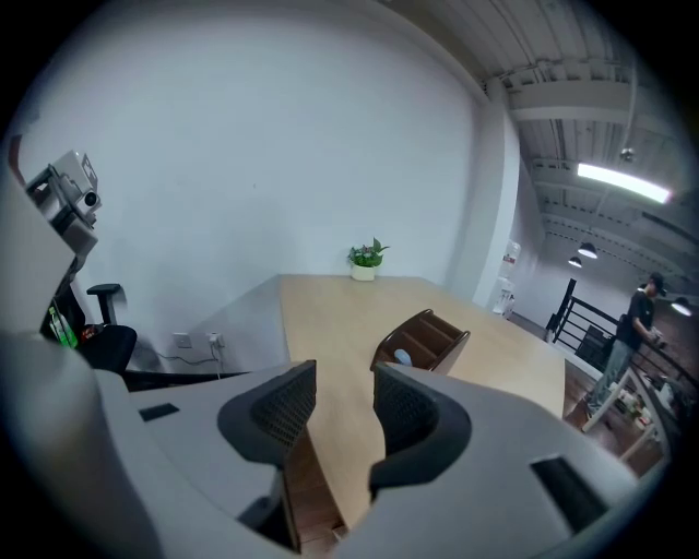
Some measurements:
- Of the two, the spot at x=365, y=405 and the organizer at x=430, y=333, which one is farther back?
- The organizer at x=430, y=333.
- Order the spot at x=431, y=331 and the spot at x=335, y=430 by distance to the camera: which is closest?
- The spot at x=335, y=430.
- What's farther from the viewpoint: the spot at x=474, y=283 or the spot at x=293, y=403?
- The spot at x=474, y=283.
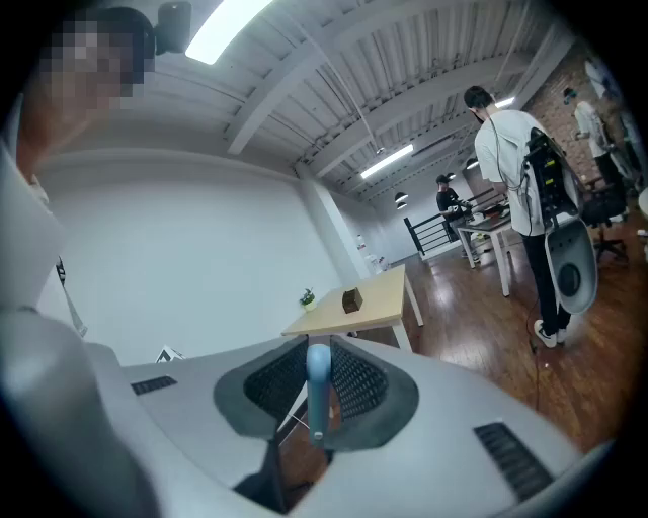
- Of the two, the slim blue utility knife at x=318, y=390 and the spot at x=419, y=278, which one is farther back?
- The spot at x=419, y=278.
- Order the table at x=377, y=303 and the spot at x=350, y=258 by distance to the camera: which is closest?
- The table at x=377, y=303.
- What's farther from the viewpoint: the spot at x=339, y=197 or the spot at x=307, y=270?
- The spot at x=339, y=197.
